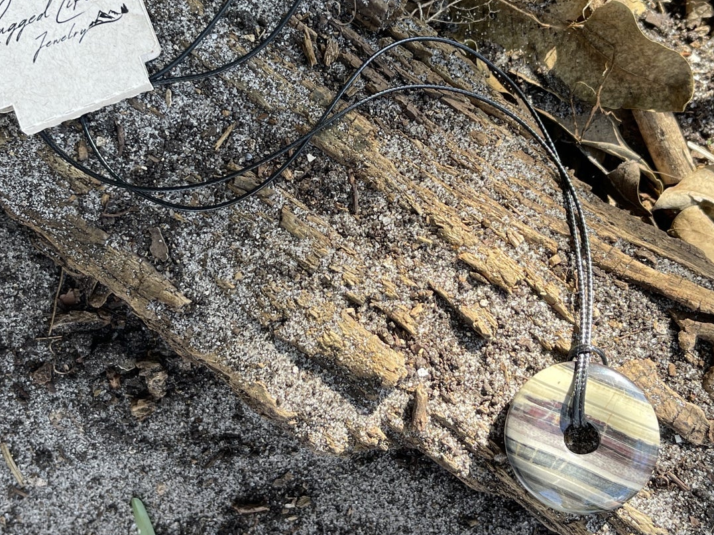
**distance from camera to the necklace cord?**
I'd say 244 millimetres.

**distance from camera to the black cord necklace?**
I'd say 241 millimetres.

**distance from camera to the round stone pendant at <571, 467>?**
I'd say 241 millimetres.

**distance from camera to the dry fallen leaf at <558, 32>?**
I'd say 261 millimetres.

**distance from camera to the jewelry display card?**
I'd say 236 millimetres.

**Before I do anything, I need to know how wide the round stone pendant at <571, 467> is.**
Close to 39 millimetres.

